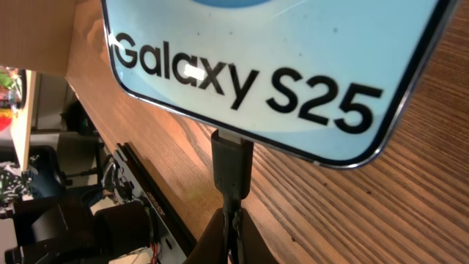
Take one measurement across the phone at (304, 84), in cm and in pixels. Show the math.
Actual size ≈ 6.6 cm
Edges: (119, 84), (415, 84)
Size in the image = 415 - 119 = 296 px
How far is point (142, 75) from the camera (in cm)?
6.0
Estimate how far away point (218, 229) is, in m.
0.072
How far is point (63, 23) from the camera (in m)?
0.576
